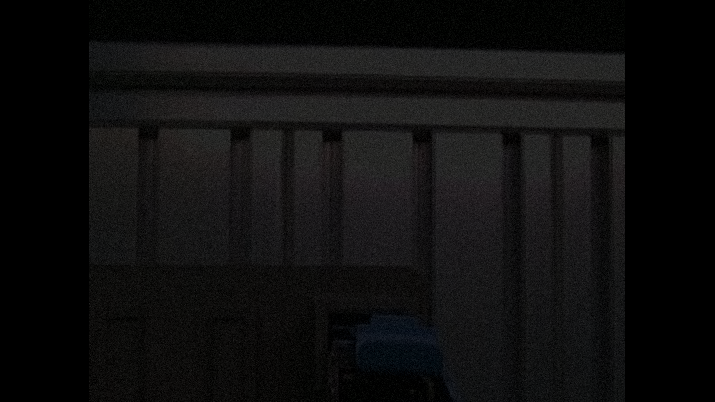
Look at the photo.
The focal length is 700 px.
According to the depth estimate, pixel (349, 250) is 30.3 cm from the camera.
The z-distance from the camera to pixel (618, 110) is 31.9 cm.
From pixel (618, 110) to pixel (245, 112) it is 16.6 cm.
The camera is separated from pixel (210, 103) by 30.7 cm.
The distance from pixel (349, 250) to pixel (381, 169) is 3.8 cm.
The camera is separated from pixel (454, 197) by 30.9 cm.
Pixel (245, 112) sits 30.8 cm from the camera.
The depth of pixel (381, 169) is 30.9 cm.
